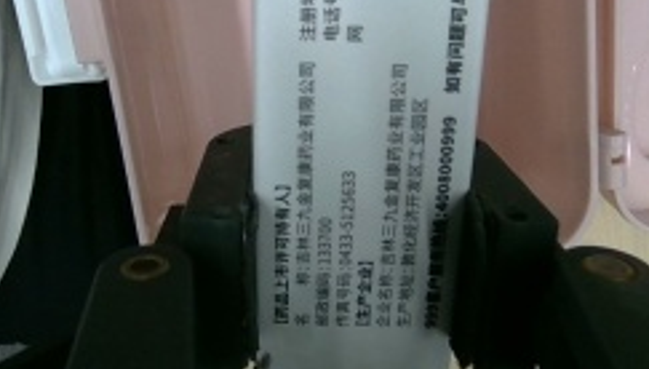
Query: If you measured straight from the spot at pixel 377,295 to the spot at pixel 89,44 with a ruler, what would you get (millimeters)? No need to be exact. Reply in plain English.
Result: Close to 135 mm.
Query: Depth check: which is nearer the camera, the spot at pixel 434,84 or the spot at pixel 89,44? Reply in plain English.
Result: Closer: the spot at pixel 434,84
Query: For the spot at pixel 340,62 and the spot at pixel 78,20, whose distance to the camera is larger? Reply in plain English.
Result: The spot at pixel 78,20 is more distant.
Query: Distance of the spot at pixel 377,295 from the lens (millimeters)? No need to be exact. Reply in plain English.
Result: Depth: 76 mm.
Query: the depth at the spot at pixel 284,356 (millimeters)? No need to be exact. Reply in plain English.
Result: It's roughly 80 mm from the lens.
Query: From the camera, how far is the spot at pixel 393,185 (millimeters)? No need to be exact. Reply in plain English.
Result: Close to 70 mm.
